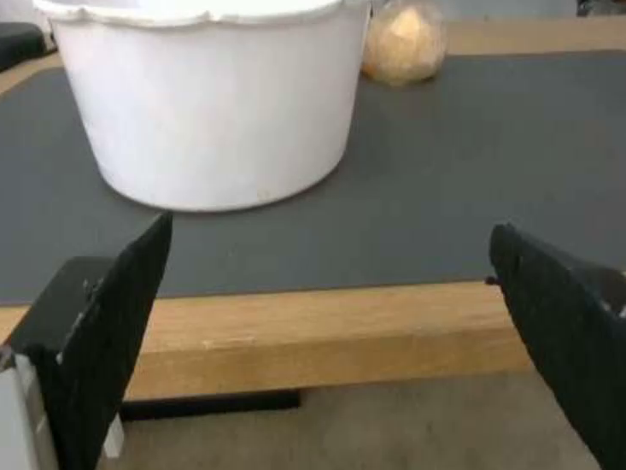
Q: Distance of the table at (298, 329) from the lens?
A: 8.0 inches
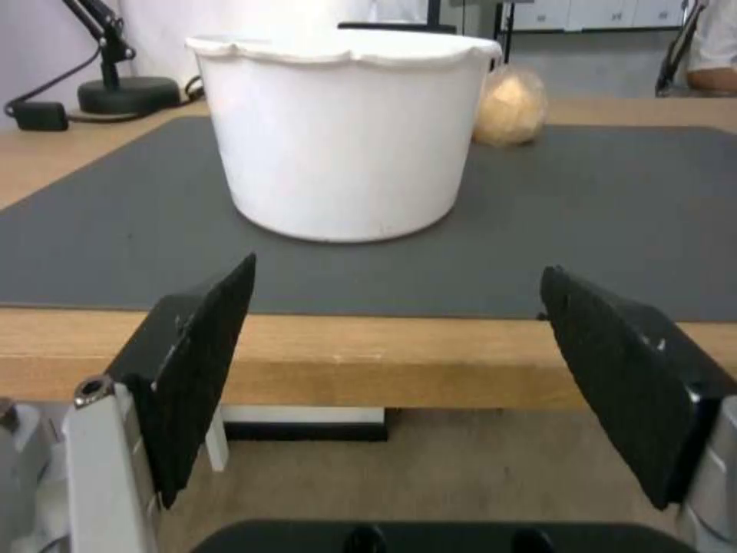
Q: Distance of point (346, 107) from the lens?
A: 8.5 inches
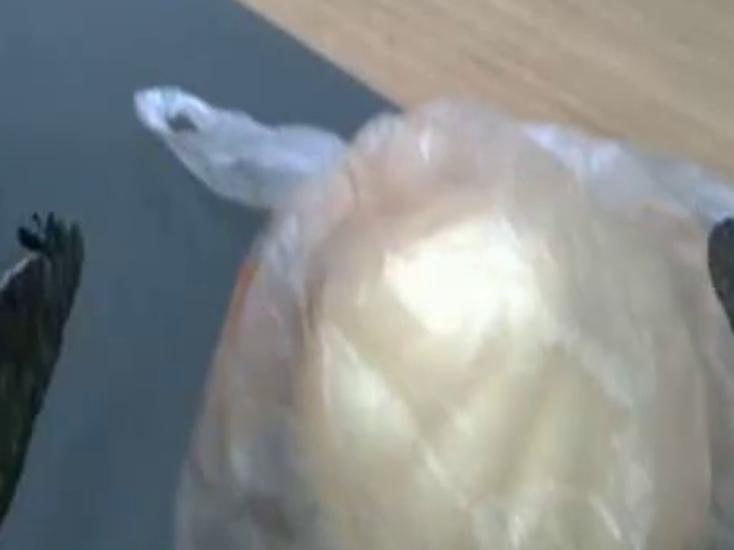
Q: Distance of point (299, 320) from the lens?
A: 5.3 inches
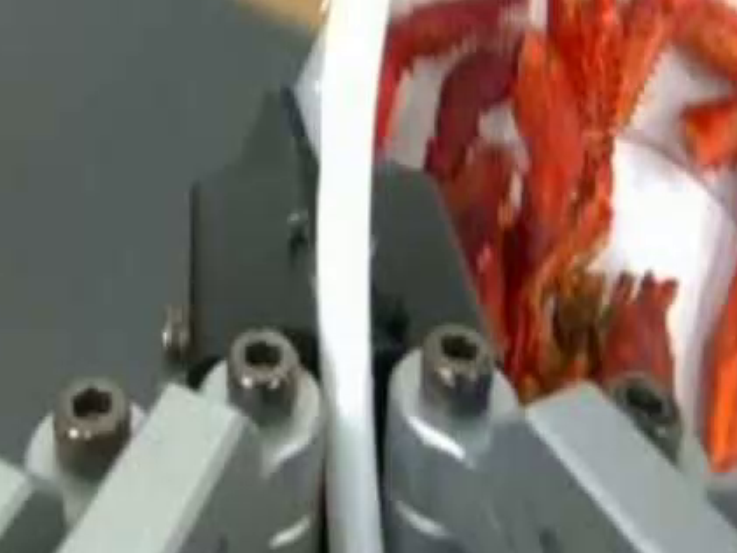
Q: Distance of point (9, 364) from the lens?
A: 13.5 inches
